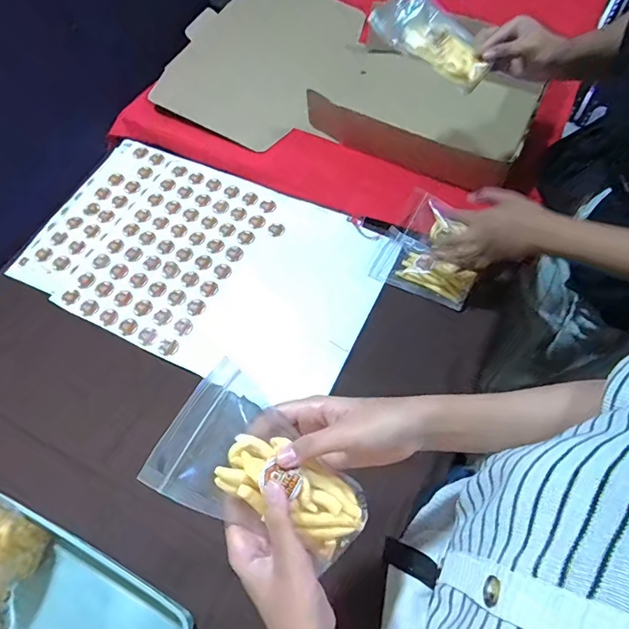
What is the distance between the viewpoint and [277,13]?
986mm

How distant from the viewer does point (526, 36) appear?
2.021 ft

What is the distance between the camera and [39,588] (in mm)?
554

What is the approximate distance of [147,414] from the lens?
620 mm

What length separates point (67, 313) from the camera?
0.727 metres

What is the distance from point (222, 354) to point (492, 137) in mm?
730

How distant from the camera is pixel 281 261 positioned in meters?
0.781

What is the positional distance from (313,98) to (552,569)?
2.486 ft

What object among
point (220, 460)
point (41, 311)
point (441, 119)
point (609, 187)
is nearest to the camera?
point (220, 460)

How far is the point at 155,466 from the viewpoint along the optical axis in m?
0.303

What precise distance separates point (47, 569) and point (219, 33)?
96.9 centimetres

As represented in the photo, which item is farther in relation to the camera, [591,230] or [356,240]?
[356,240]

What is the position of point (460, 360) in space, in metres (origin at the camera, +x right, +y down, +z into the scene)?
(0.245, 0.078, 0.765)

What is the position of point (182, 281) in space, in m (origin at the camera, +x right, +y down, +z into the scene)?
(-0.220, -0.055, 0.759)

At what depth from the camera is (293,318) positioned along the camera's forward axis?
73.4 cm

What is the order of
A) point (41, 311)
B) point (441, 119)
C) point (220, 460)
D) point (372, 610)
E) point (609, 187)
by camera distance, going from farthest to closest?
point (441, 119), point (41, 311), point (609, 187), point (372, 610), point (220, 460)

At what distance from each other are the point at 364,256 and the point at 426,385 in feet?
0.812

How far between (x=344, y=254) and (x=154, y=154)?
435 millimetres

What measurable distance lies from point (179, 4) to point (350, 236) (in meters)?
0.603

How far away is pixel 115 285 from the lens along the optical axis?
0.758 meters

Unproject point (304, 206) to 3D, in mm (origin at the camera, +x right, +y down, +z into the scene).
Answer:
(-18, -195, 825)

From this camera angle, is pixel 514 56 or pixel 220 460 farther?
pixel 514 56

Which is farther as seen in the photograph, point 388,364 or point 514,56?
point 388,364
